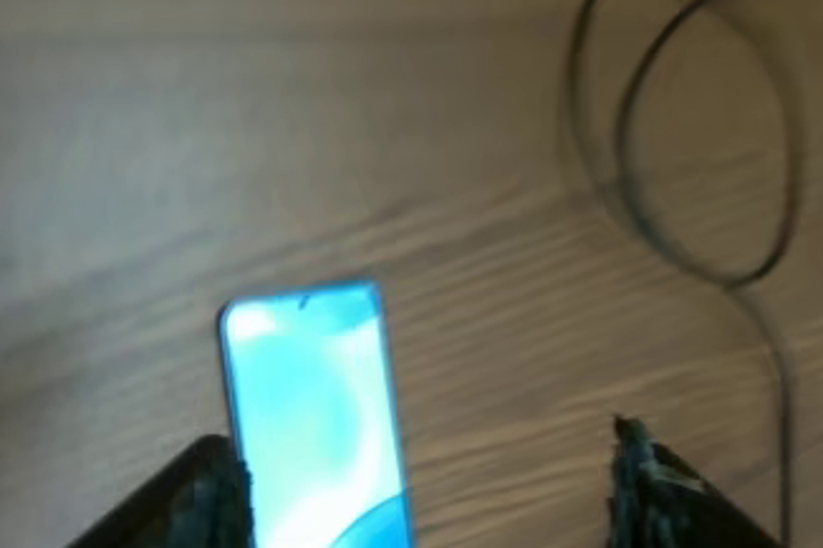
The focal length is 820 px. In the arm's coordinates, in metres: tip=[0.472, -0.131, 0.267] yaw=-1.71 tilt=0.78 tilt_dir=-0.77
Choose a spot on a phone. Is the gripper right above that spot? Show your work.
Phone: at (304, 337)
Where the gripper would land: (88, 349)
Error right in the image ~ 0.090 m
Error up in the image ~ 0.005 m
Image right, in the arm's axes = (cos(yaw), sin(yaw)) = (cos(-1.71), sin(-1.71)) = (-0.139, -0.990)
Image up, in the arm's axes = (-sin(yaw), cos(yaw)) = (0.990, -0.139)
Move = error right * image right + error up * image up = 0.090 * (-0.139, -0.990) + 0.005 * (0.990, -0.139) = (-0.008, -0.090) m
Target = tip + move = (0.472, -0.131) + (-0.008, -0.090) = (0.464, -0.221) m
Distance to move = sqrt((-0.008)**2 + (-0.090)**2) = 0.090 m
Lined up (within 0.02 m)? 0.090 >= 0.02, so no
